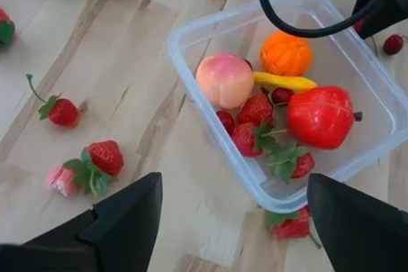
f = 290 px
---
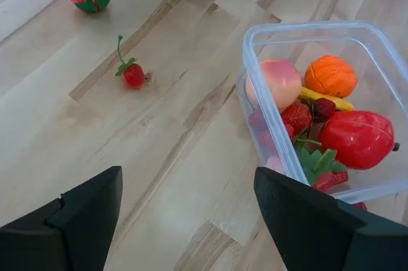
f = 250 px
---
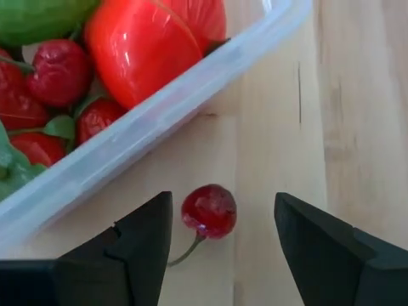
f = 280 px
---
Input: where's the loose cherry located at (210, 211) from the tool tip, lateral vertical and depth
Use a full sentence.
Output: Shift 0.6 cm to the left, 0.5 cm down and 0.3 cm forward.
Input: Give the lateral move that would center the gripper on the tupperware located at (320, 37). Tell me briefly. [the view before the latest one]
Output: Looks like 15.2 cm to the right.
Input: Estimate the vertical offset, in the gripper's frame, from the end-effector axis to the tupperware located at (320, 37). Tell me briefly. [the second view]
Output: Just 6.0 cm up.
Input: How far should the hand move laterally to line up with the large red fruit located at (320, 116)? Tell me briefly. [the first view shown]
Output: It comes to 8.6 cm to the right.
